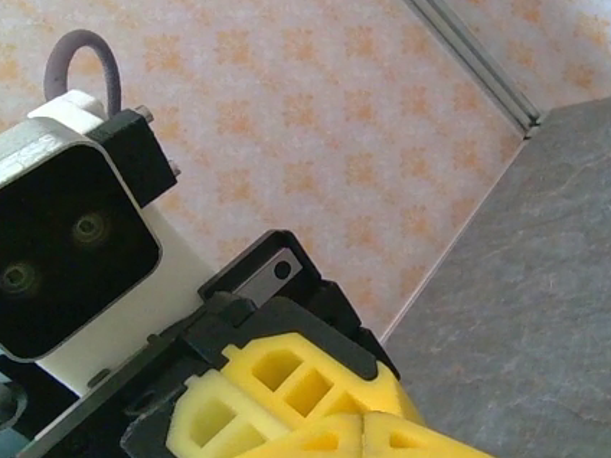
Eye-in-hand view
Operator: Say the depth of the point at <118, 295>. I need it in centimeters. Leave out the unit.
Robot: 14.6
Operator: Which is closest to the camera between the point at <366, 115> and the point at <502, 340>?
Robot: point at <502, 340>
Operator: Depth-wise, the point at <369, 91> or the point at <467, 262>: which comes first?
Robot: point at <467, 262>
